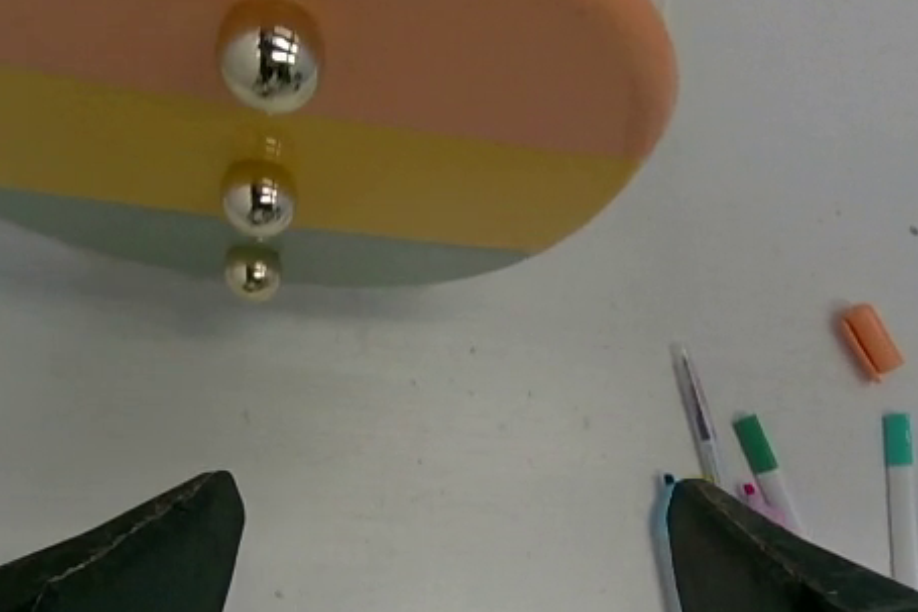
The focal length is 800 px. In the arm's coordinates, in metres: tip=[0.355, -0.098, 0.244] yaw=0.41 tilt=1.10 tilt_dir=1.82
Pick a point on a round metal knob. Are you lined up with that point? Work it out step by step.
Round metal knob: pixel (255, 277)
Spot straight below the gripper: (316, 532)
Error right in the image ~ -0.035 m
Error up in the image ~ 0.094 m
Image right, in the arm's axes = (cos(yaw), sin(yaw)) = (cos(0.41), sin(0.41)) = (0.917, 0.399)
Image up, in the arm's axes = (-sin(yaw), cos(yaw)) = (-0.399, 0.917)
Move = error right * image right + error up * image up = -0.035 * (0.917, 0.399) + 0.094 * (-0.399, 0.917) = (-0.070, 0.072) m
Target = tip + move = (0.355, -0.098) + (-0.070, 0.072) = (0.285, -0.026) m
Distance to move = sqrt((-0.070)**2 + 0.072**2) = 0.100 m
Lined up (within 0.02 m)? 0.100 >= 0.02, so no
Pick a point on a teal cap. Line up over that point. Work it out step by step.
Teal cap: pixel (747, 427)
Spot straight below the gripper: (316, 532)
Error right in the image ~ 0.224 m
Error up in the image ~ 0.059 m
Image right, in the arm's axes = (cos(yaw), sin(yaw)) = (cos(0.41), sin(0.41)) = (0.917, 0.399)
Image up, in the arm's axes = (-sin(yaw), cos(yaw)) = (-0.399, 0.917)
Move = error right * image right + error up * image up = 0.224 * (0.917, 0.399) + 0.059 * (-0.399, 0.917) = (0.182, 0.143) m
Target = tip + move = (0.355, -0.098) + (0.182, 0.143) = (0.537, 0.045) m
Distance to move = sqrt(0.182**2 + 0.143**2) = 0.231 m
Already lined up (within 0.02 m)? 0.231 >= 0.02, so no
